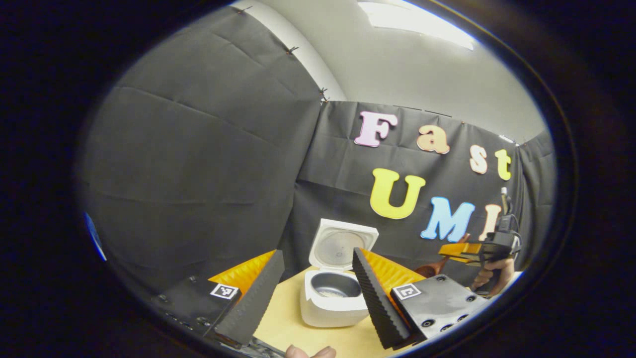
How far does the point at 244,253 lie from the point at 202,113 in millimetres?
875

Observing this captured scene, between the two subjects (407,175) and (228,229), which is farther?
(407,175)

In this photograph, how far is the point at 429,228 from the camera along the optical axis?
0.787 m

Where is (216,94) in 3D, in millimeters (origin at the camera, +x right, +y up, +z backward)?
(-444, 436, -483)

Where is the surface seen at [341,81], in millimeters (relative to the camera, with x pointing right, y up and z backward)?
(433, 2126, -2373)

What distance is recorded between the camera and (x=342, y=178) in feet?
3.570

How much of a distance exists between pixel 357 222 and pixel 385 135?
0.731m

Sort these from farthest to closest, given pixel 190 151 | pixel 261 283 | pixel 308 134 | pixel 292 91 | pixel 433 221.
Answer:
pixel 308 134
pixel 292 91
pixel 433 221
pixel 190 151
pixel 261 283

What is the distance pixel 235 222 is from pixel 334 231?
20.53 inches

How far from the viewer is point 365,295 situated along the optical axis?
8.5 centimetres

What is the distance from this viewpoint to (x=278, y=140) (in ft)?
3.045

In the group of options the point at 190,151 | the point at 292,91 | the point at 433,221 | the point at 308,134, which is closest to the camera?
the point at 190,151

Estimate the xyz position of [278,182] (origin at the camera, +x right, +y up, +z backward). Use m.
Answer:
(-0.253, 0.000, -1.003)

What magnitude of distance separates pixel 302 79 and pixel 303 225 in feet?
4.131

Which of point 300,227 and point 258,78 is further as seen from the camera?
point 300,227

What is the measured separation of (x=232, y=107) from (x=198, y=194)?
472 millimetres

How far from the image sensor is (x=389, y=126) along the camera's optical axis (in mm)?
1065

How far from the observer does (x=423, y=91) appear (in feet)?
5.666

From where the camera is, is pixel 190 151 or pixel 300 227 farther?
pixel 300 227

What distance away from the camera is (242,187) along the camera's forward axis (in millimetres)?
753

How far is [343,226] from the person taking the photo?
1.916 ft

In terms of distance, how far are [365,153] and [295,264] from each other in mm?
1064

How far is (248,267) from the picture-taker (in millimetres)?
100
